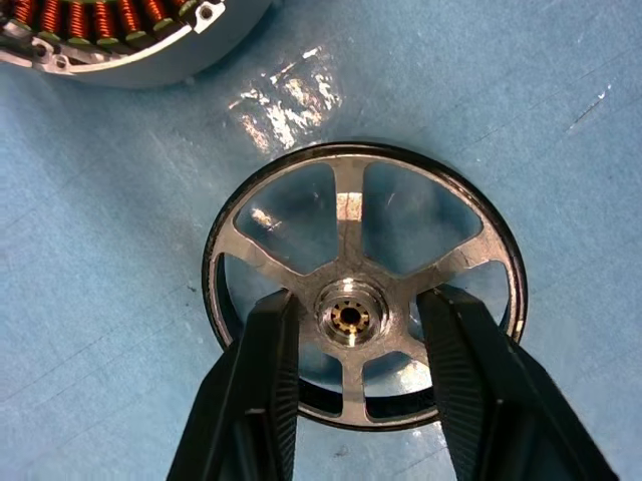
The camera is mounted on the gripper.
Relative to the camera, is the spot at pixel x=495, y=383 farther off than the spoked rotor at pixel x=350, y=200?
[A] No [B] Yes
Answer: A
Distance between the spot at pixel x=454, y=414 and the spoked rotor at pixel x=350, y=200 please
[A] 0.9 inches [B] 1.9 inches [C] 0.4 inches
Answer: B
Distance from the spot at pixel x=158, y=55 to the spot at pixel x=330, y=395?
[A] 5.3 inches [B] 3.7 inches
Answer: B
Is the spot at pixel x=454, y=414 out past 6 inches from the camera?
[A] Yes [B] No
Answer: B
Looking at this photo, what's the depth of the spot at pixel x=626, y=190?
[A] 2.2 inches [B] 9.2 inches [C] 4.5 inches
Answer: C
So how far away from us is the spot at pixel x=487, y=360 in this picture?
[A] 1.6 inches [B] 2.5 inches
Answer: B
